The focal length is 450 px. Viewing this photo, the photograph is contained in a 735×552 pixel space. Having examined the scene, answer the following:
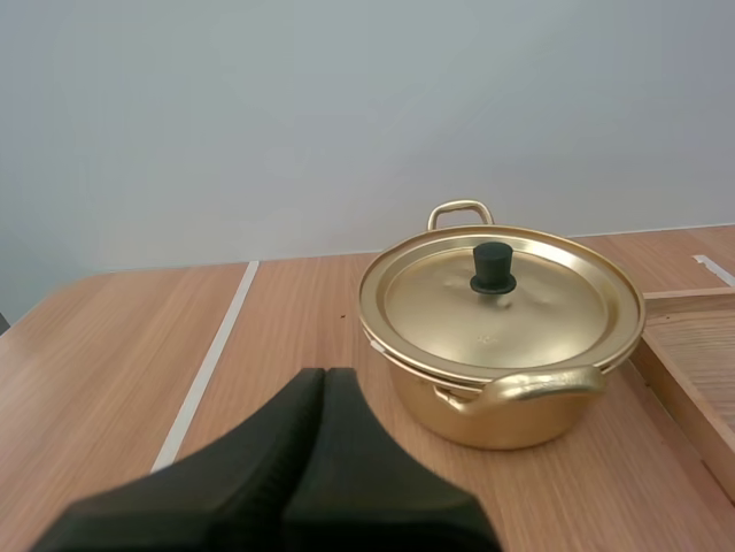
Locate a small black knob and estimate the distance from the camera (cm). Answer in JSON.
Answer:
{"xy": [493, 268], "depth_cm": 26.3}

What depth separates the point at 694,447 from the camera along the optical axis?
0.251 m

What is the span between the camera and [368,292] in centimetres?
29.0

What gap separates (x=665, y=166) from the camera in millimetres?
439

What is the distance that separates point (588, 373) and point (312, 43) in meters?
0.337

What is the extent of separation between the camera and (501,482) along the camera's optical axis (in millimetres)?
245

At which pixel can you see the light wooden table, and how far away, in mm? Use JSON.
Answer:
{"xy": [105, 346], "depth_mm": 385}

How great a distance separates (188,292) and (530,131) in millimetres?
371

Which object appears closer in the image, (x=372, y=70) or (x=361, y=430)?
(x=361, y=430)

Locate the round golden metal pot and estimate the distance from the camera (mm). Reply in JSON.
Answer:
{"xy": [505, 397], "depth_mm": 193}

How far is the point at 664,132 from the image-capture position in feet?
1.380

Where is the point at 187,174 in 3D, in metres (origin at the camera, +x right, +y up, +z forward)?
(-0.189, 0.101, 0.446)

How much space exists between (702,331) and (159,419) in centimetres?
39.2

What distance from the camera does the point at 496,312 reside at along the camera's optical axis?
0.835 ft

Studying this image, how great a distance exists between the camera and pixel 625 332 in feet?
0.767

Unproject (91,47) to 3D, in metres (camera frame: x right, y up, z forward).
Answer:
(-0.246, 0.196, 0.382)

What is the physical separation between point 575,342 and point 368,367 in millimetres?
155

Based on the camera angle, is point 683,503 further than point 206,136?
No

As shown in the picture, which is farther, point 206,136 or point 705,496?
point 206,136

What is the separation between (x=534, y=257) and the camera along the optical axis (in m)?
0.315
